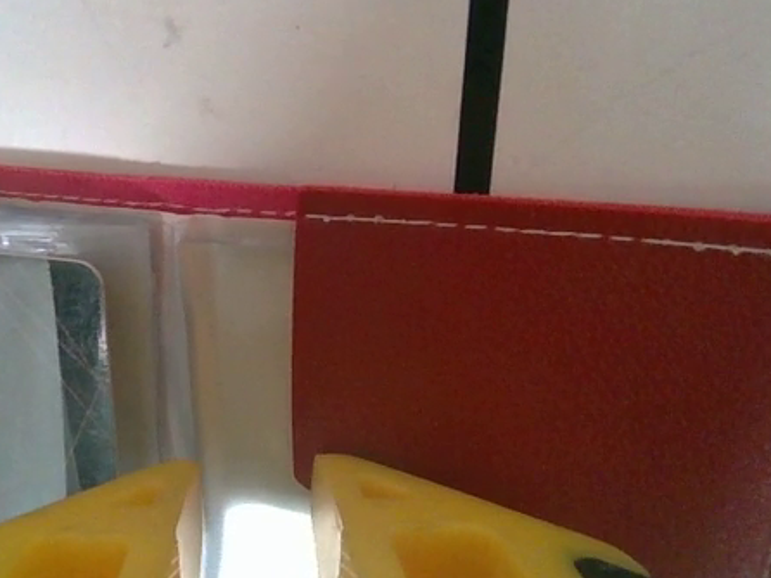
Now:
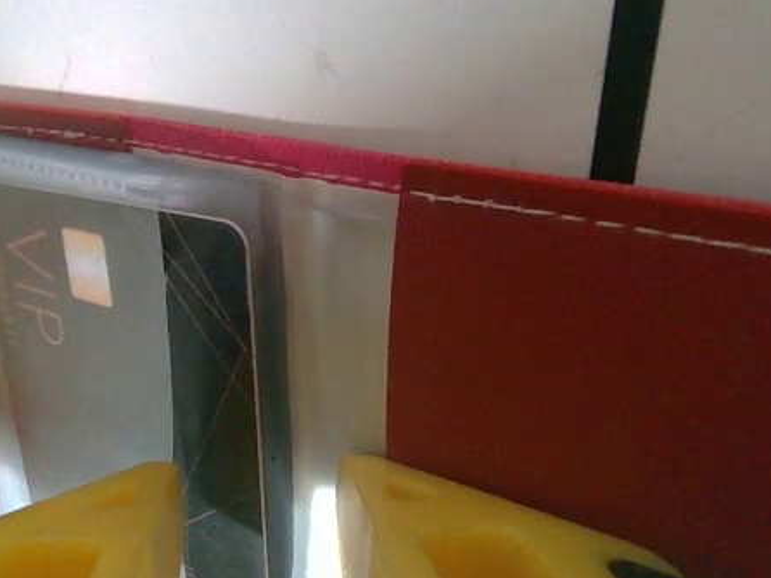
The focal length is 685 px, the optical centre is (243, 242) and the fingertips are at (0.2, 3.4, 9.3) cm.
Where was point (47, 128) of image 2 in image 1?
out of view
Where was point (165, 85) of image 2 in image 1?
[31, 132]
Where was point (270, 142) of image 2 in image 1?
[156, 183]
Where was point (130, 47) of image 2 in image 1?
out of view
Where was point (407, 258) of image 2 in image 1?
[306, 277]
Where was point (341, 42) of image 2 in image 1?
[224, 89]
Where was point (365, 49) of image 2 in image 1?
[247, 95]
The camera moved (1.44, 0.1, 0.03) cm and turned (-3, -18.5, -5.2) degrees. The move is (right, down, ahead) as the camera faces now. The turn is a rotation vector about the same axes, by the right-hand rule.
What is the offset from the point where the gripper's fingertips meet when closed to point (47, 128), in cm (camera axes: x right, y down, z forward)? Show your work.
Match in image 1: out of view, so can't triangulate
Depth ≈ 10.7 cm
Right of the camera = (x - centre x) × depth / focal length = (47 - 243) × 10.7 / 685 = -3.1 cm
Down from the camera = (y - centre y) × depth / focal length = (128 - 242) × 10.7 / 685 = -1.8 cm
Offset = (right, down, depth) - fingertips = (-3.1, -1.8, 10.7) - (0.2, 3.4, 9.3) = (-3.3, -5.2, 1.4) cm
If I closed now, would that point be between the fingertips? no
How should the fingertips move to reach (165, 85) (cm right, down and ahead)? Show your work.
Match in image 1: (31, 132)
Lens distortion: small
Without the rotation = (31, 132) rotated by (3, 18.5, 5.2) degrees = (269, 92)
Shift in x = 269 - 165 = 104 px
Pixels from centre = 269 - 243 = 26 px
Depth = (focal length × move right - pixels from centre × move ahead) / shift = (685 × 1.44 - 26 × 0.03) / 104 = (986.4 - 0.78) / 104 = 985.62 / 104 = 9.5 cm
Right of the camera = (x - centre x) × depth / focal length = (165 - 243) × 9.5 / 685 = -1.1 cm
Down from the camera = (y - centre y) × depth / focal length = (85 - 242) × 9.5 / 685 = -2.2 cm
Offset = (right, down, depth) - fingertips = (-1.1, -2.2, 9.5) - (0.2, 3.4, 9.3) = (-1.3, -5.6, 0.2) cm
If I closed now, would that point be between the fingertips? no
